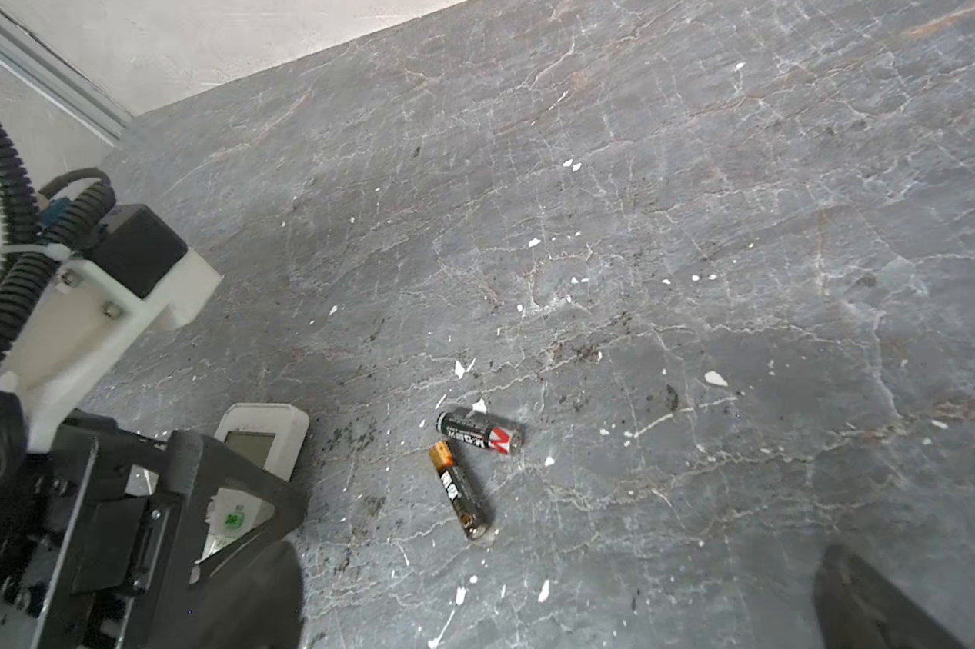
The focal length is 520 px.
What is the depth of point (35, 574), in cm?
16.8
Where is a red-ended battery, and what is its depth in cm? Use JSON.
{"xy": [462, 425], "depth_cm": 23.7}
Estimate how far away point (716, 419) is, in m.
0.206
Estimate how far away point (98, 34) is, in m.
0.600
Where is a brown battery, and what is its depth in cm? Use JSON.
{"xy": [452, 476], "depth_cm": 22.5}
